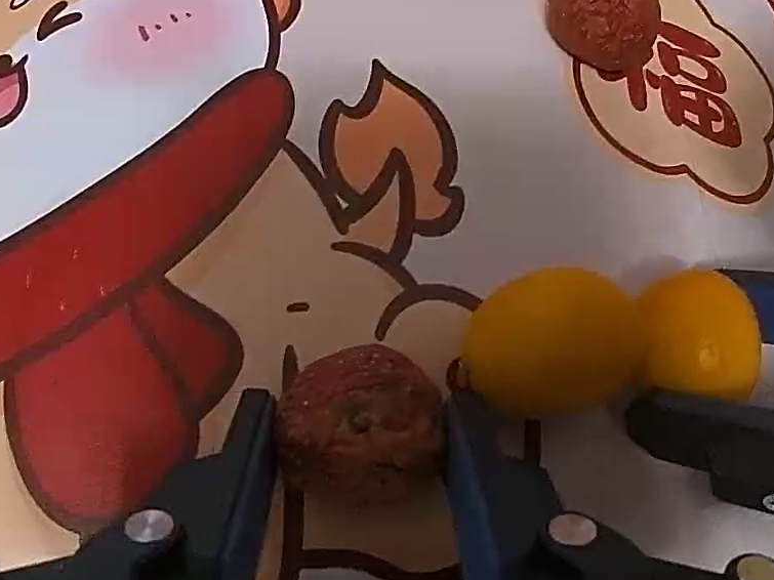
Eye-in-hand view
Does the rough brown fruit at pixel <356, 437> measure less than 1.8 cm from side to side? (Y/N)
N.
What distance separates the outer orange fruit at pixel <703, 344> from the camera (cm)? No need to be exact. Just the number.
11
